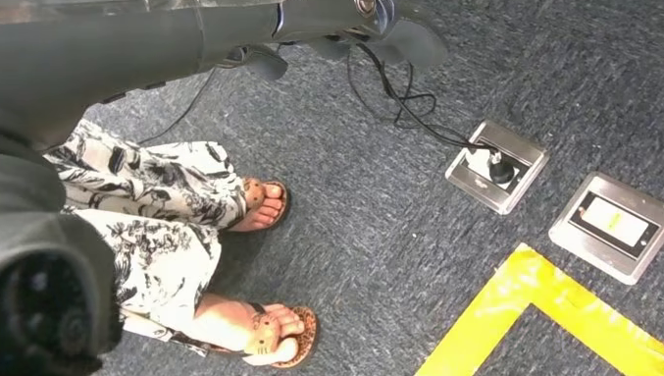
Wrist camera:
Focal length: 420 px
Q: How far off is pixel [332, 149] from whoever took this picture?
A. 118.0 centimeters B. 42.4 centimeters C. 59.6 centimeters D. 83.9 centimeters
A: D.
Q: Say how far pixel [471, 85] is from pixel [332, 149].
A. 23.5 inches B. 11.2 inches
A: B.
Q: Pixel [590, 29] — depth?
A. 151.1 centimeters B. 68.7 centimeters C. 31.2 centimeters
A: B.
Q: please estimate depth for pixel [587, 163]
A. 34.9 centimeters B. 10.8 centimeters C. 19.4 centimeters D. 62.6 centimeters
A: D.
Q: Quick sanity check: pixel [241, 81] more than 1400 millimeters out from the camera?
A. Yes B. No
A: B.
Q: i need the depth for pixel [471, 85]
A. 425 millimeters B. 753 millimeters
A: B.
